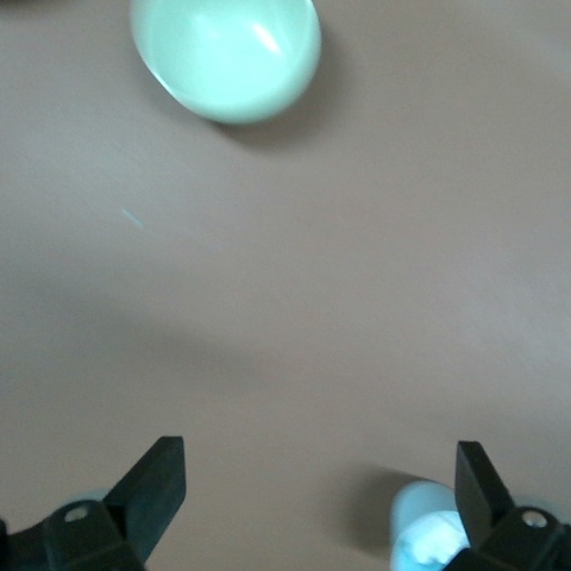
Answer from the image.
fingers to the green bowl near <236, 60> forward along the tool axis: 24.9 cm
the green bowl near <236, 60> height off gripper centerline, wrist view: Up: 23.8 cm
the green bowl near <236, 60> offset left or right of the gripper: Left: 8.7 cm
